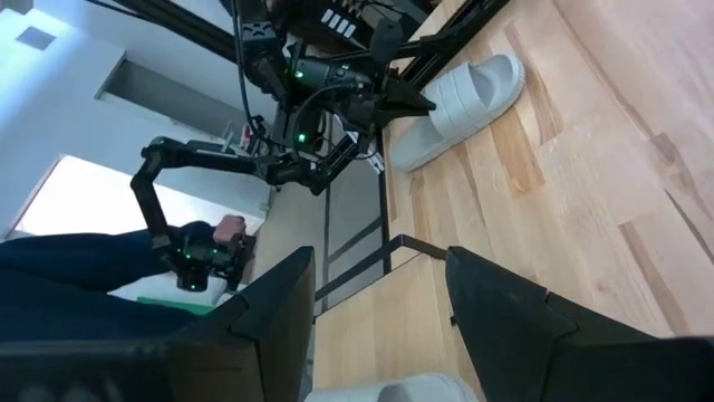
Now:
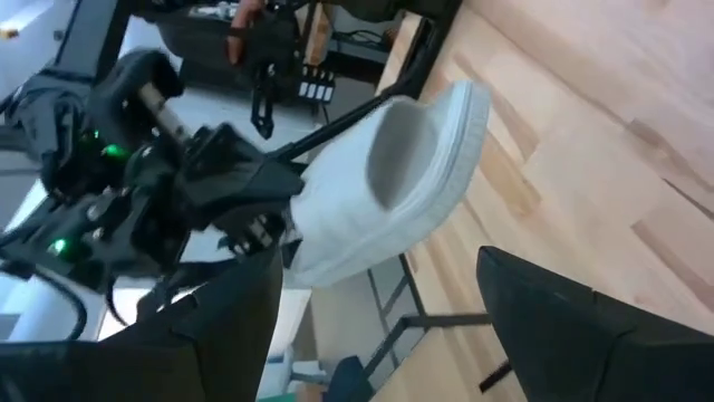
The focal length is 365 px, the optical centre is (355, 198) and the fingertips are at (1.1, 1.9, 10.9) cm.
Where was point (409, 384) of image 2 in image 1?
[378, 299]
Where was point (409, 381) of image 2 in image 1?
[378, 297]
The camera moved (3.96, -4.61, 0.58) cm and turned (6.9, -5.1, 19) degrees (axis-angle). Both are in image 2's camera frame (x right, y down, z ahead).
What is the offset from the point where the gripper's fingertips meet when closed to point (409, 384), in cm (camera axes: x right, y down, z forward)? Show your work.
Match in image 1: (378, 299)
Lens distortion: small
Without the rotation = (378, 299) rotated by (-6.9, 5.1, -19) degrees = (453, 330)
Shift in y = 330 - 384 = -54 px
Pixels from centre = 330 - 198 = 132 px
Depth = (focal length * move down - pixels from centre * move ahead) / shift = (365 * (-4.61) - 132 * 0.58) / (-54) = (-1682.65 - 76.56) / (-54) = -1759.21 / (-54) = 32.6 cm
Right of the camera ≈ 4.9 cm
Down from the camera ≈ 16.8 cm
From the fingertips = (right, down, depth) - fingertips = (4.9, 16.8, 32.6) - (1.1, 1.9, 10.9) = (3.8, 14.9, 21.7) cm
Would closing now pinch that exact spot? no
